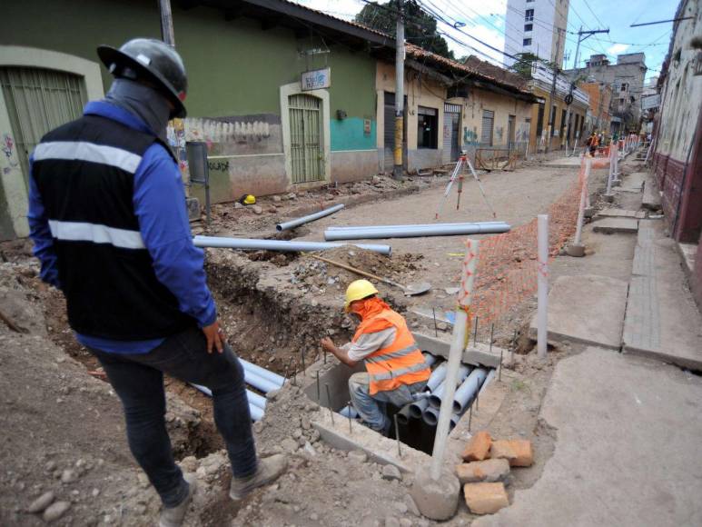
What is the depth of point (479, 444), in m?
2.07
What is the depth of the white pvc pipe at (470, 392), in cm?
306.2
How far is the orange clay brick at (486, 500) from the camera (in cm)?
182.2
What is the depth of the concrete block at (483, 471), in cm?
193.2
